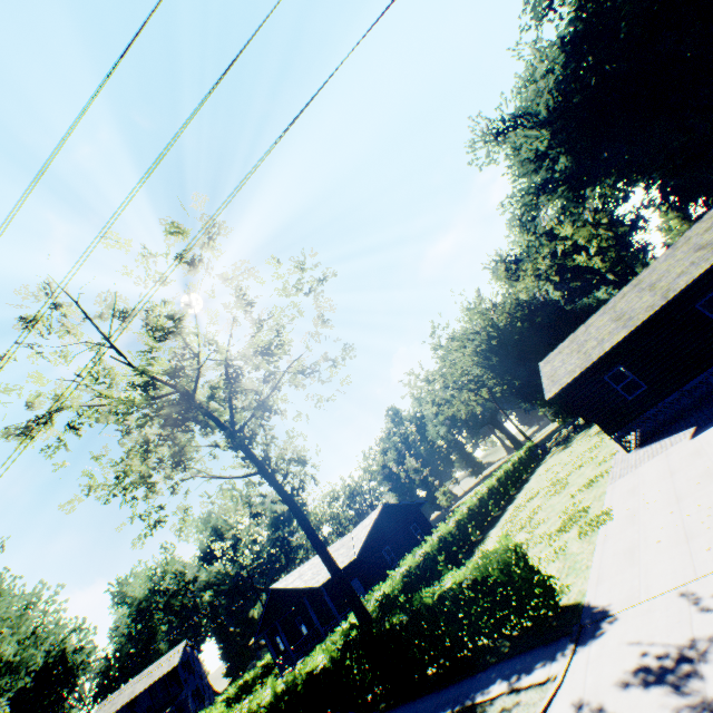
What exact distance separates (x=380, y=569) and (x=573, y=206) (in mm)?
39831

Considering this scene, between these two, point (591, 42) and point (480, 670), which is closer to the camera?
point (480, 670)

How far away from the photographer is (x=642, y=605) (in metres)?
7.53

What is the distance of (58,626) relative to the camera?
57.2 m

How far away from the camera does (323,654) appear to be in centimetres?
1482

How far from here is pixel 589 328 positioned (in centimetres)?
2233

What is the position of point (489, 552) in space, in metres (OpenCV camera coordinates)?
(3.94, 5.79, 10.56)

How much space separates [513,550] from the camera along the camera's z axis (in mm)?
10578

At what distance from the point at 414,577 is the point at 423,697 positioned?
12.3 metres

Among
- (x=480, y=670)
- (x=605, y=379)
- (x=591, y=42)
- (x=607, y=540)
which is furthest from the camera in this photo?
(x=591, y=42)

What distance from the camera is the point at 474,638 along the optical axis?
10297 millimetres

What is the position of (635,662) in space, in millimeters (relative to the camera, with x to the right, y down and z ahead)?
(4890, 5358, 6246)

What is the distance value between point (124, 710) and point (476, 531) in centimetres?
4923

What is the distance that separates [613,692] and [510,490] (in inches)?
1313

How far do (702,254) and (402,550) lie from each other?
30200mm

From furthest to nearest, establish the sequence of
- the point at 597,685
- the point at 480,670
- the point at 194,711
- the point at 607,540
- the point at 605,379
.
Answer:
the point at 194,711
the point at 605,379
the point at 607,540
the point at 480,670
the point at 597,685

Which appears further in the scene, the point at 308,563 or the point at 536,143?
the point at 536,143

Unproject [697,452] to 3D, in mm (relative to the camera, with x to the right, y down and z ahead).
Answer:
(11898, 3358, 12422)

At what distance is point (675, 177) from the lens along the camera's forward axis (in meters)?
40.5

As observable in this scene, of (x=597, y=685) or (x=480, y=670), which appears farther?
(x=480, y=670)

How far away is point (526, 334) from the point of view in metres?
43.3

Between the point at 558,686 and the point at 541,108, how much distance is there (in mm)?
50194

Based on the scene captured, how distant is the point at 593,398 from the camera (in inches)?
768
